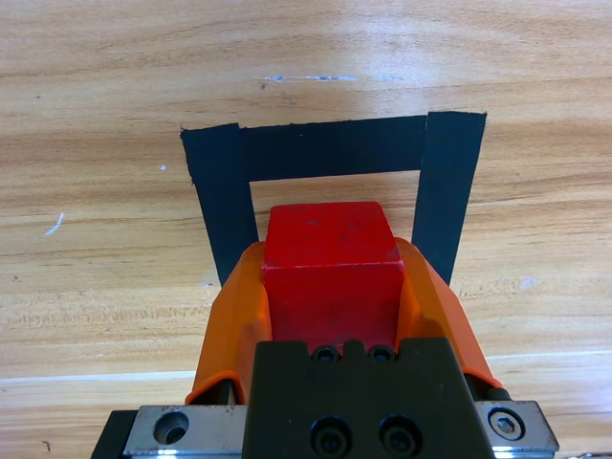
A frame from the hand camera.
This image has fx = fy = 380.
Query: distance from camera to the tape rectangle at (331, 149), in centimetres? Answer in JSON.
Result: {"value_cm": 13.1}
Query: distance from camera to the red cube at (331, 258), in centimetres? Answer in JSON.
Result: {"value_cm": 11.0}
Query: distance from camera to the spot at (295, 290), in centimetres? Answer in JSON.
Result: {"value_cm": 11.1}
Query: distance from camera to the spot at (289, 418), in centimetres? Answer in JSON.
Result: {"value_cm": 6.4}
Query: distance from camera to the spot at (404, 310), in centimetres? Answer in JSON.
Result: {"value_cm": 11.0}
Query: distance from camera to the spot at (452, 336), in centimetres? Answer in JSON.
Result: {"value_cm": 9.2}
